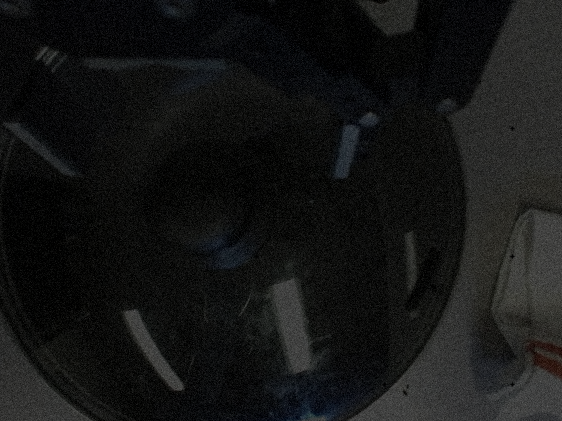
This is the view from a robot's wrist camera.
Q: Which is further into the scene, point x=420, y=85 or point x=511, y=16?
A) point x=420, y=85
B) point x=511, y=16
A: B
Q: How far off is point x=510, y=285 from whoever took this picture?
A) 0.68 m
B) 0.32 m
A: B
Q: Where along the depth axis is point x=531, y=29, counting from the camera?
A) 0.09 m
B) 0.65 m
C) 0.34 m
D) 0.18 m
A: C
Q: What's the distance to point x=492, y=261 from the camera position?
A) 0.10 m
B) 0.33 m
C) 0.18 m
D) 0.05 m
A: B
